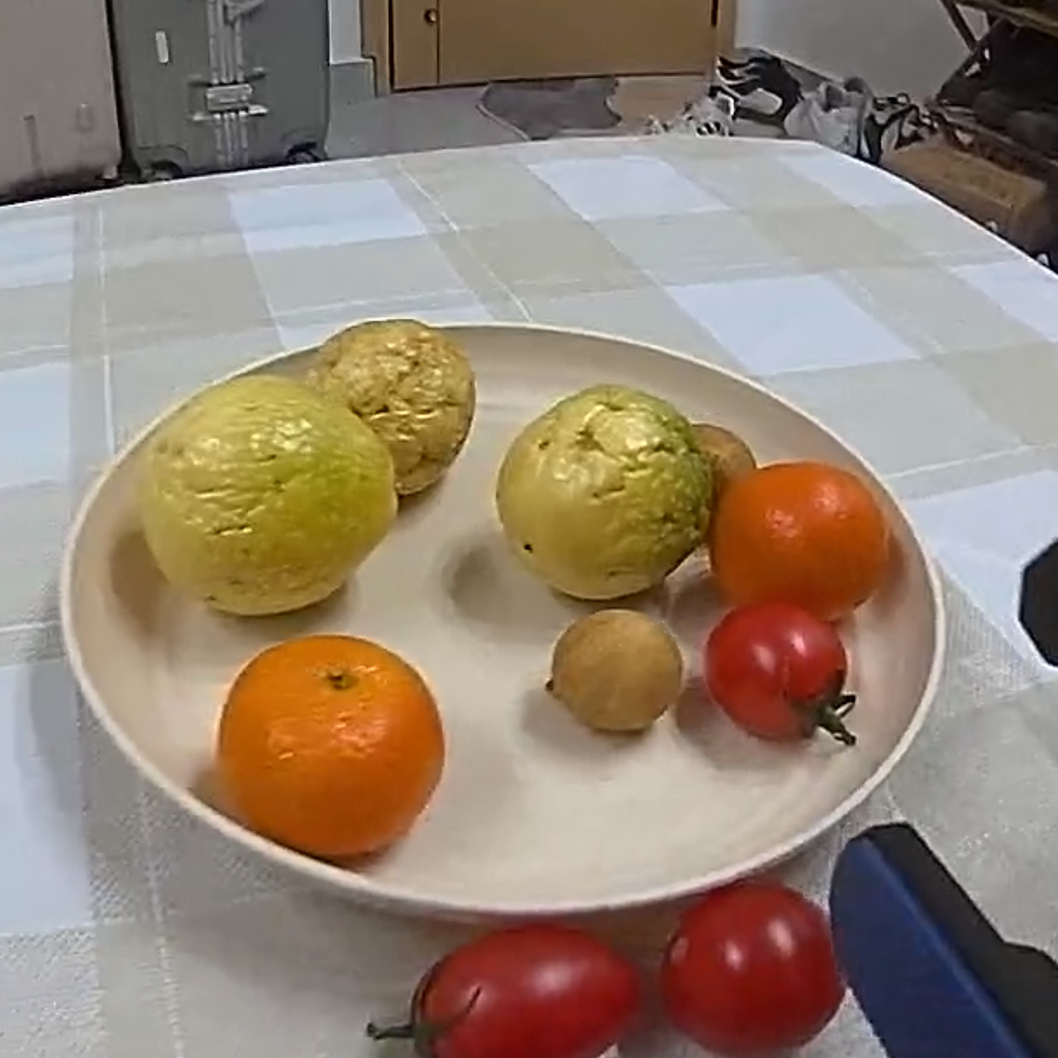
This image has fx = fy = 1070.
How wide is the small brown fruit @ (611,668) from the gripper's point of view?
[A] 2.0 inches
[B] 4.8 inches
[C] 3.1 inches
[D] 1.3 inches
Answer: [D]
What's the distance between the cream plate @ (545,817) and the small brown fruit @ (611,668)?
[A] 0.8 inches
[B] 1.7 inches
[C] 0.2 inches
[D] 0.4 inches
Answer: [B]
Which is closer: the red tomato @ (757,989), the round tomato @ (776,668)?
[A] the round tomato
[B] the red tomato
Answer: [B]
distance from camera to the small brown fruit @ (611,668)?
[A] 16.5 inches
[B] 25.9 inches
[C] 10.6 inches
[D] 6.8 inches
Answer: [C]
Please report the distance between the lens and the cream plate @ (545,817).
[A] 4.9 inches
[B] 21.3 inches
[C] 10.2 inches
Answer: [C]
